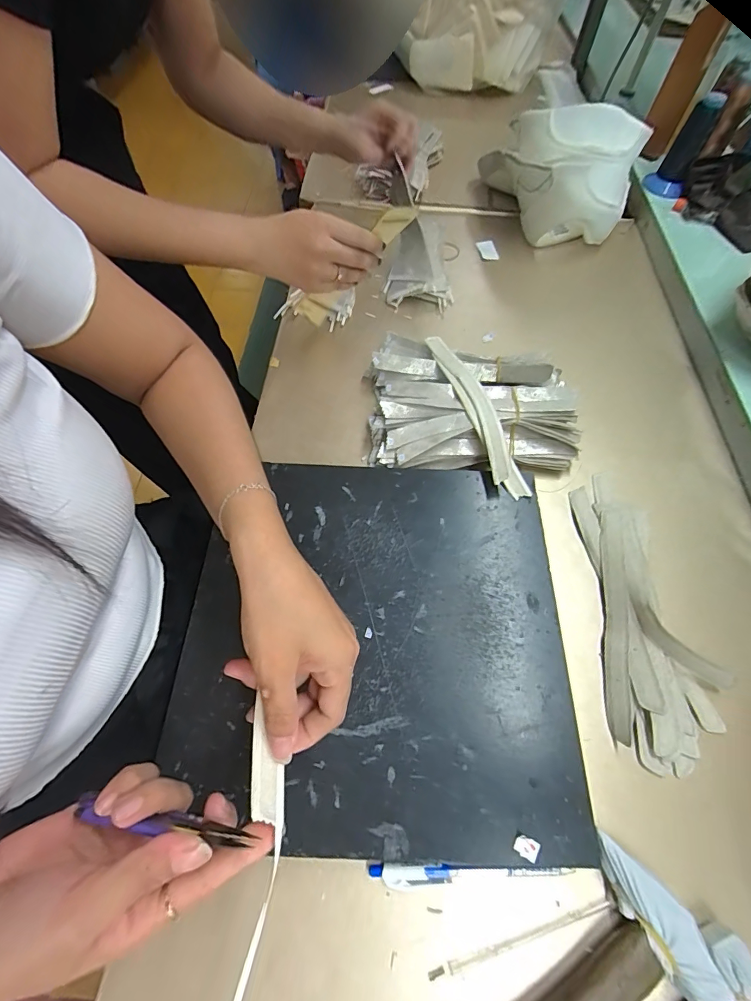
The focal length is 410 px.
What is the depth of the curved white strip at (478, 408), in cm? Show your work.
Edge pixels: (440, 339), (519, 499)
Physical size ≈ 18.7 cm
Apparent size = √((519 - 440)² + (499 - 339)²) = 178 px
Depth = focal length · physical size / apparent size = 410 · 18.7 / 178 = 43.1 cm
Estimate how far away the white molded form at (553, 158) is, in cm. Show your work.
Edge pixels: (621, 107), (529, 245)
Physical size ≈ 24.6 cm
Apparent size = √((621 - 529)² + (245 - 107)²) = 166 px
Depth = focal length · physical size / apparent size = 410 · 24.6 / 166 = 60.8 cm
